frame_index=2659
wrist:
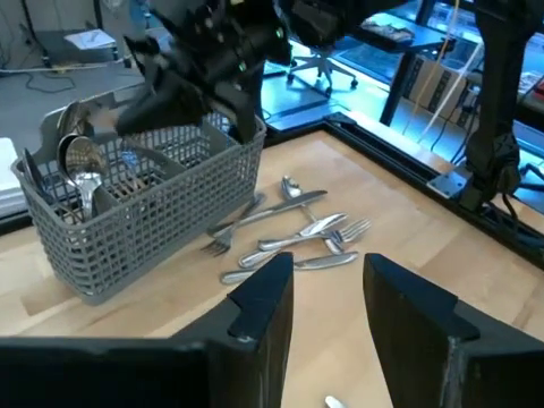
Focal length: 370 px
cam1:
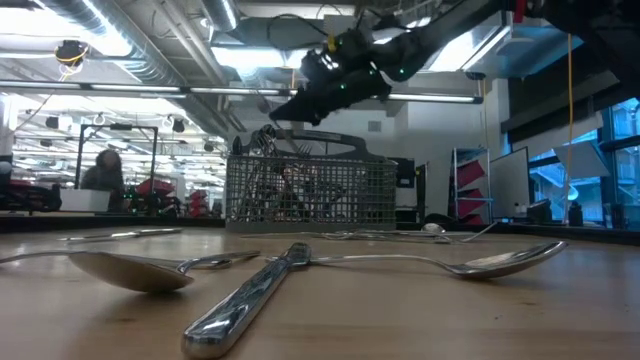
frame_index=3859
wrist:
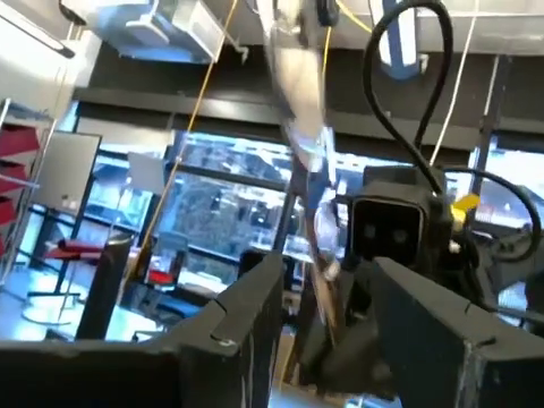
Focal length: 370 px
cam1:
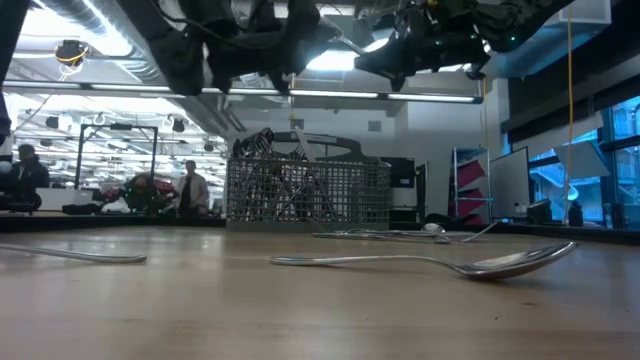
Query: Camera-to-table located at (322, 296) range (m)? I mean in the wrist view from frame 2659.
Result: about 0.502 metres
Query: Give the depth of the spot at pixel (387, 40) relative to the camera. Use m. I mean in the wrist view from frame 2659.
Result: about 2.000 metres
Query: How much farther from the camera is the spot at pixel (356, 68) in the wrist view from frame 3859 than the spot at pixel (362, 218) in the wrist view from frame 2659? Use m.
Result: 2.726 metres
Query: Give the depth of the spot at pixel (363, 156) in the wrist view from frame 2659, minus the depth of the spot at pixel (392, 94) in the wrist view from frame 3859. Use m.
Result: -2.295 metres
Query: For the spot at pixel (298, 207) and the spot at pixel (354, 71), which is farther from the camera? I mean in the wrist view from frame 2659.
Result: the spot at pixel (354, 71)
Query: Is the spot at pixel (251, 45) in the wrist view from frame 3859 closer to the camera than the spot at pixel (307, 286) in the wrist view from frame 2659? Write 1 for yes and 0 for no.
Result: 0
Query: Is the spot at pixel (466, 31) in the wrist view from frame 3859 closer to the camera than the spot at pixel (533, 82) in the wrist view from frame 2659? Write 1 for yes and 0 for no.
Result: 0
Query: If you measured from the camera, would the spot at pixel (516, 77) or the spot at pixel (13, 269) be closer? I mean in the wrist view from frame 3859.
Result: the spot at pixel (516, 77)
